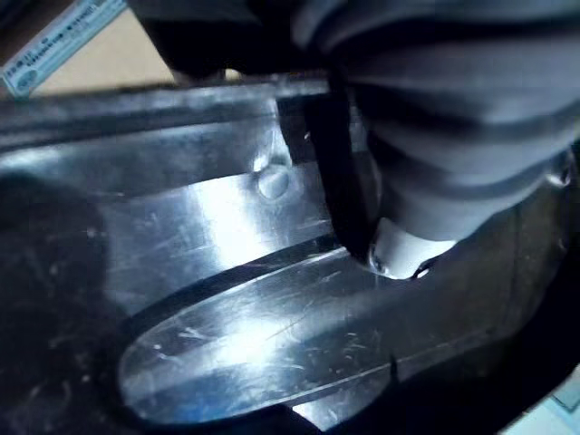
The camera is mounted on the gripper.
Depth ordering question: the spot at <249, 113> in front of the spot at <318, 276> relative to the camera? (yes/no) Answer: yes
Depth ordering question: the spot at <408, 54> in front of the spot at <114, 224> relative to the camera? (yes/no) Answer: yes
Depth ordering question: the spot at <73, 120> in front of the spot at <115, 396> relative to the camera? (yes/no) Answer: yes
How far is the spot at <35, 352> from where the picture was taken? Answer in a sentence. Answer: Measured from the camera, the spot at <35, 352> is 0.093 m away.
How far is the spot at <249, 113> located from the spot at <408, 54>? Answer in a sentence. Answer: A string stretched from the spot at <249, 113> to the spot at <408, 54> would measure 0.046 m.
